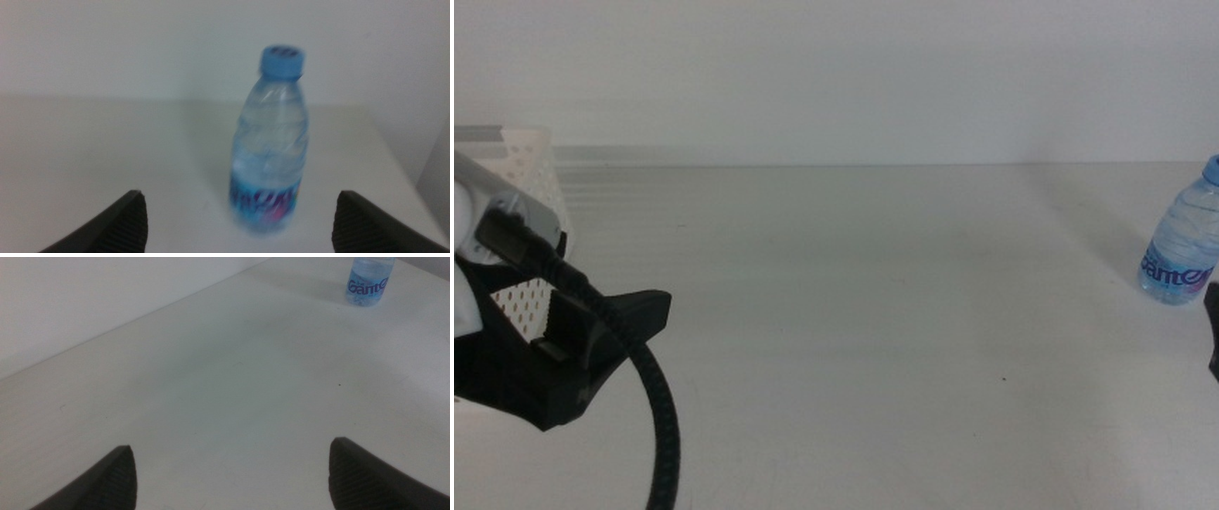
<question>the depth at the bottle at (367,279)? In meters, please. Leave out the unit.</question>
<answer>0.514</answer>
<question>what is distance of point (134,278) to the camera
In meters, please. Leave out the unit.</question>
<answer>0.529</answer>
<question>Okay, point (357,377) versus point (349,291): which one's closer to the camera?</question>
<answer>point (357,377)</answer>
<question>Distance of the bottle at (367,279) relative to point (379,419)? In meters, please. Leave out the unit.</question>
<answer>0.236</answer>
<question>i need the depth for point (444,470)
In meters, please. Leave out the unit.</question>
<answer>0.367</answer>
